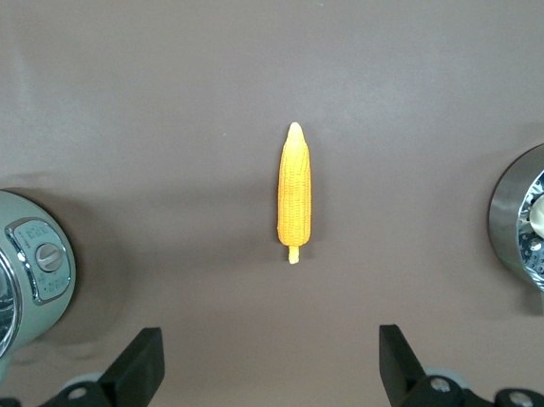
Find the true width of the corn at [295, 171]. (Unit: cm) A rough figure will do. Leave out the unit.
5
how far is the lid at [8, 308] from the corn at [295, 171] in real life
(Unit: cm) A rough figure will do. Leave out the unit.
42
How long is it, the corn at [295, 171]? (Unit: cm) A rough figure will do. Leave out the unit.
21
